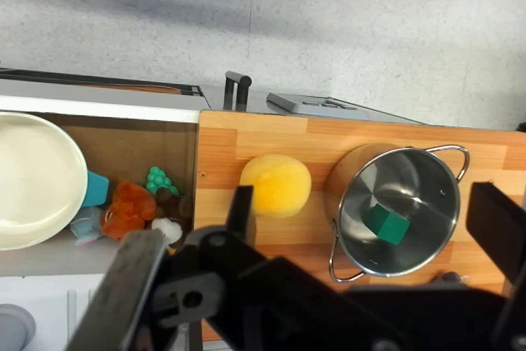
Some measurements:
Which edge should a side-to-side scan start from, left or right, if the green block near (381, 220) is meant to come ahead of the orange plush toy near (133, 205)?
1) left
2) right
2) right

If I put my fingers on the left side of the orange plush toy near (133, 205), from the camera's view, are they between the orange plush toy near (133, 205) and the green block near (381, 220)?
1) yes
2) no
2) no

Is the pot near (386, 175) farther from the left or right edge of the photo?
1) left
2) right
1) left

